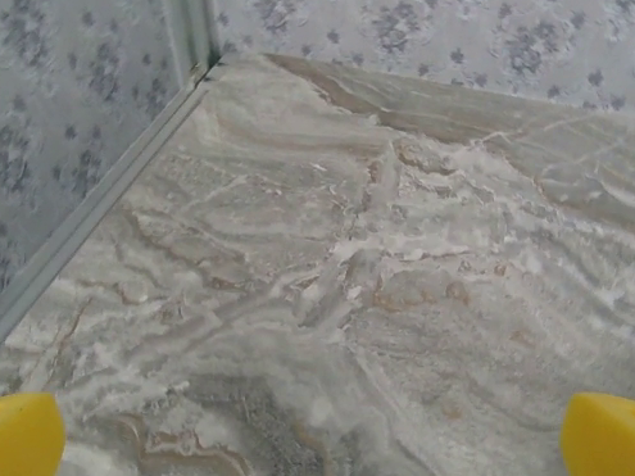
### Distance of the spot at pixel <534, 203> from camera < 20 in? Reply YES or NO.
YES

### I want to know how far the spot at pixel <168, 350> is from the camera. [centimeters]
27.4

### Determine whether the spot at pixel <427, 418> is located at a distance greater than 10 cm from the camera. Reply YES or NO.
YES

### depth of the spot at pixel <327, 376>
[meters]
0.265

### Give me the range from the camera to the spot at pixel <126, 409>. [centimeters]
25.2

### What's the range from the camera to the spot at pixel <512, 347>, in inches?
10.9

